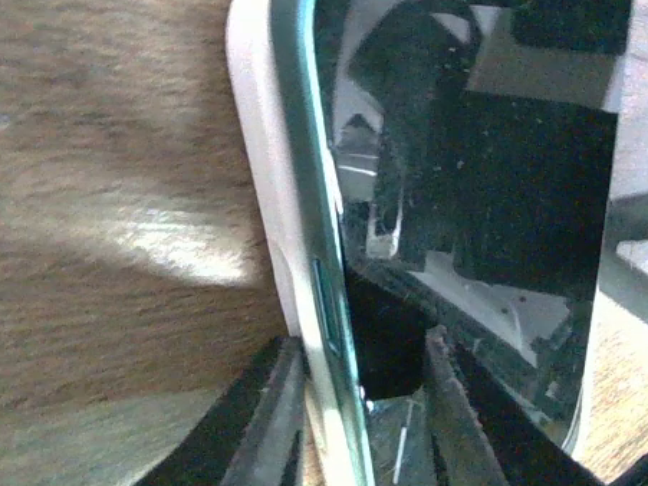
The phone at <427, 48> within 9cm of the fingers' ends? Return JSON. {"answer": true}
